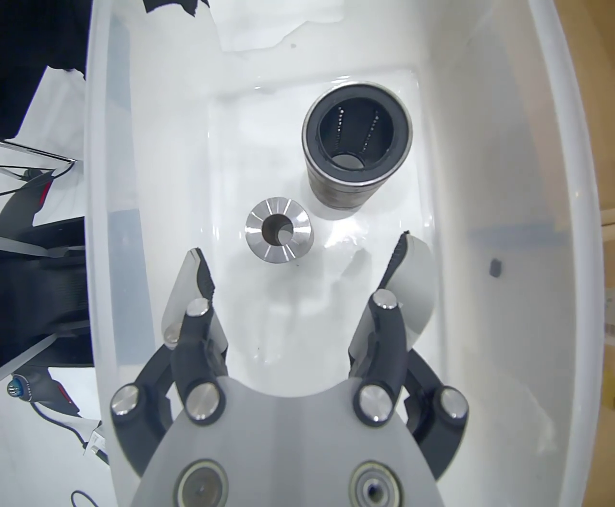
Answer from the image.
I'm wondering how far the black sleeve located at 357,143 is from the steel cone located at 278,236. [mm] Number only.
78
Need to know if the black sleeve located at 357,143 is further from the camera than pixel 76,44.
No.
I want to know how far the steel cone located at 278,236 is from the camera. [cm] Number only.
14
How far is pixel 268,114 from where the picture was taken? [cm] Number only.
18
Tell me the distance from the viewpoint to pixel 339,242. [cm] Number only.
18
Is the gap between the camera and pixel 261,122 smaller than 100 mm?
No.
